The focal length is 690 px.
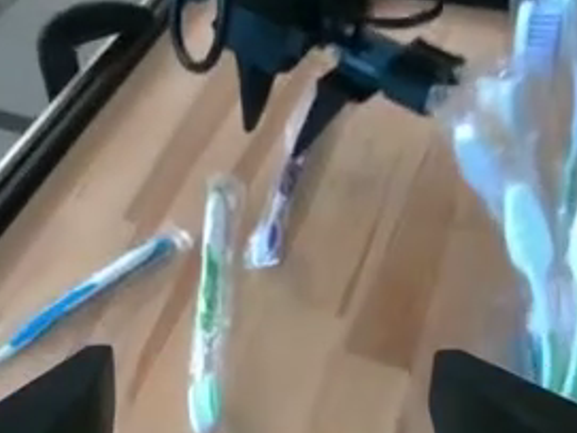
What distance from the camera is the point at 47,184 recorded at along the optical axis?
1.592 ft

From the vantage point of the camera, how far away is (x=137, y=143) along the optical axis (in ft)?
1.690

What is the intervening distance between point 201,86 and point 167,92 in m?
0.028

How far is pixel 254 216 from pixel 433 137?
0.149m

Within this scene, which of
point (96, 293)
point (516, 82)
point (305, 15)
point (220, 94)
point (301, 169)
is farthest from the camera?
point (220, 94)

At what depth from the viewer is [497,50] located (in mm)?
596

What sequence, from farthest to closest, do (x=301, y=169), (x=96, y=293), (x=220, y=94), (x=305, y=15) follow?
(x=220, y=94) → (x=301, y=169) → (x=96, y=293) → (x=305, y=15)

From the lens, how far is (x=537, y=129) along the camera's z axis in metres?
0.269

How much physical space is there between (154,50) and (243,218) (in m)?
0.217

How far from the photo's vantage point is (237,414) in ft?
1.196

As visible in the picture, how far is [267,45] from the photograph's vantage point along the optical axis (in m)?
0.363

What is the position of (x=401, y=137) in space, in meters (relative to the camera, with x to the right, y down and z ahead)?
(0.080, -0.056, 0.521)

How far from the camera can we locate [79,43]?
1.872 ft

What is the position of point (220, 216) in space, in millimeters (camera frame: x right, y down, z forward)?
(-47, 0, 463)

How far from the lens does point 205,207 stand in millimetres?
470

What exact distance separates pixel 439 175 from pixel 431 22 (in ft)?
0.625

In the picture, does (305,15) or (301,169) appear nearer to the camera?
(305,15)

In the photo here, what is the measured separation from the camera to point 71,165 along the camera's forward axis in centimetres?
50.0

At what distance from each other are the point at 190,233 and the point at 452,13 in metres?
0.329

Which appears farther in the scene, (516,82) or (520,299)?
(520,299)

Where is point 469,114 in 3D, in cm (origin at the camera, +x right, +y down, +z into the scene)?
(6.6, -3.8, 27.1)

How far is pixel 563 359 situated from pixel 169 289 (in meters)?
0.240
